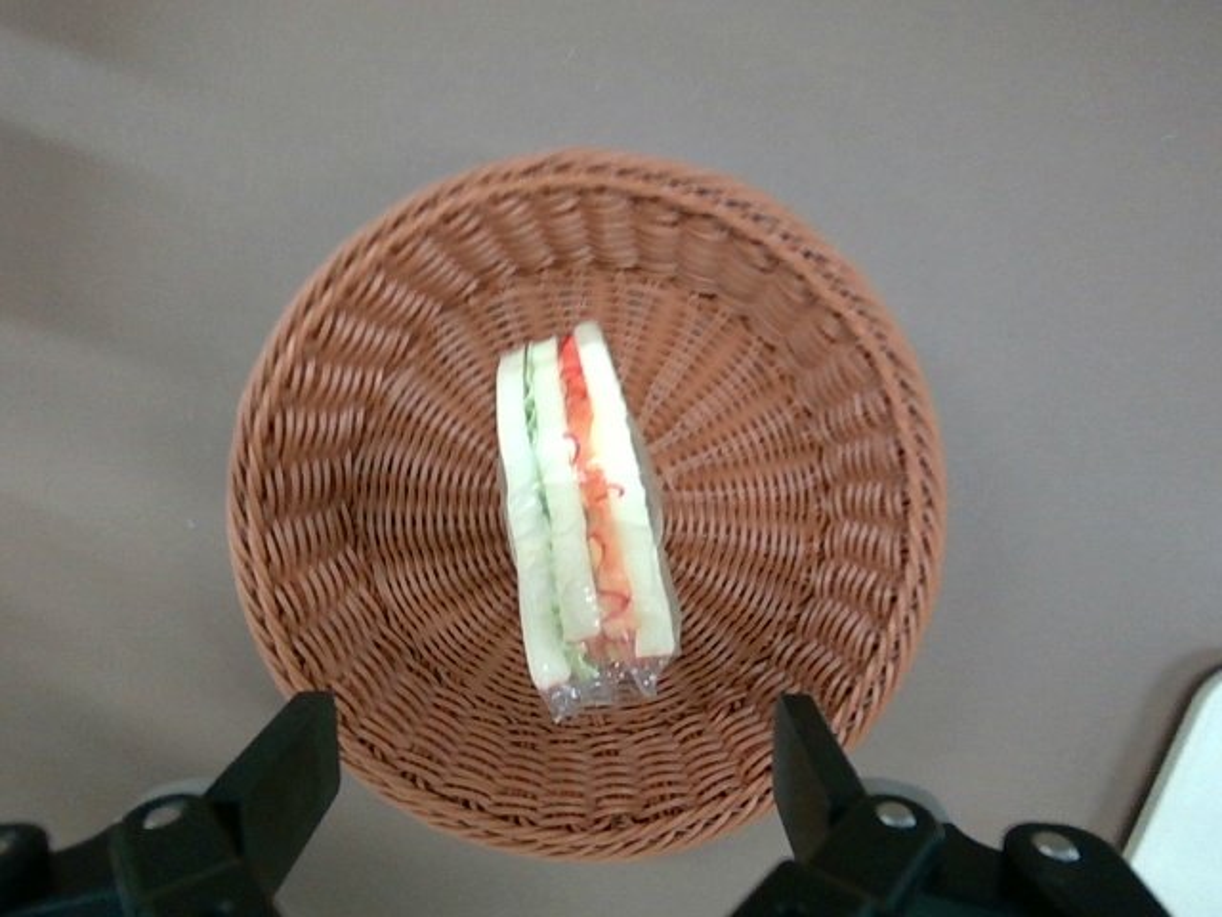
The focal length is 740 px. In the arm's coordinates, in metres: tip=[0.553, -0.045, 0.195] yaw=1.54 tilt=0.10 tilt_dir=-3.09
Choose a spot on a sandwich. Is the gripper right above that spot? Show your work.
Sandwich: pixel (583, 526)
Spot straight below the gripper: (578, 619)
Error right in the picture ≈ 0.001 m
Error up in the picture ≈ 0.028 m
Picture right, in the arm's axes = (cos(yaw), sin(yaw)) = (cos(1.54), sin(1.54)) = (0.031, 1.000)
Picture up, in the arm's axes = (-sin(yaw), cos(yaw)) = (-1.000, 0.031)
Move = error right * picture right + error up * picture up = 0.001 * (0.031, 1.000) + 0.028 * (-1.000, 0.031) = (-0.028, 0.002) m
New position = tip + move = (0.553, -0.045) + (-0.028, 0.002) = (0.525, -0.043) m
Distance to move = sqrt((-0.028)^2 + 0.002^2) = 0.028 m
Lined up (within 0.02 m)? 0.028 >= 0.02, so no
